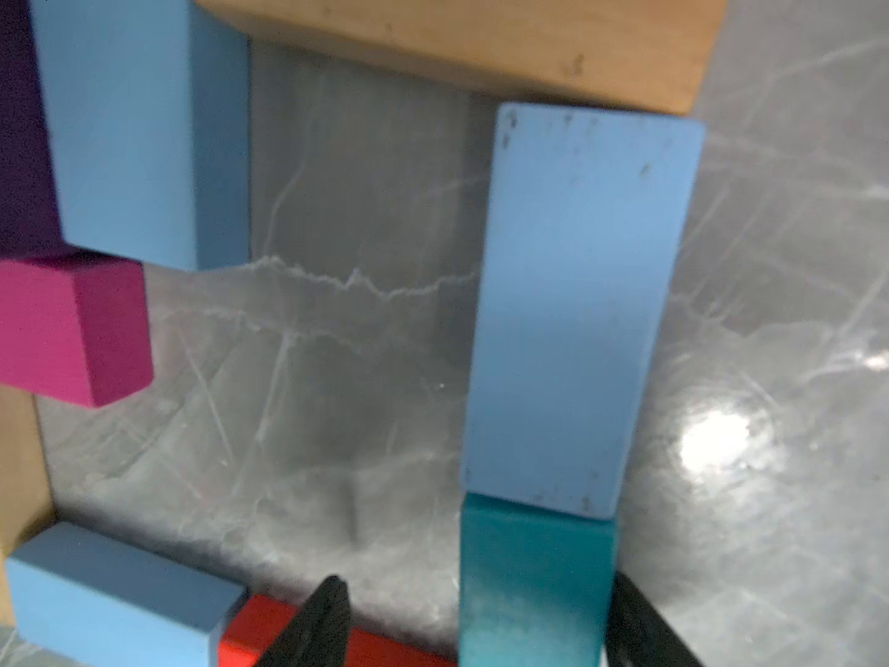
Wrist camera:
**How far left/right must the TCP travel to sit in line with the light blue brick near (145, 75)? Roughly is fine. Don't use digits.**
left five centimetres

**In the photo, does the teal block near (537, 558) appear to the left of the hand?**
nope

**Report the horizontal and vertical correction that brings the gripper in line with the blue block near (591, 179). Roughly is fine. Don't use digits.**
right two centimetres and up eight centimetres

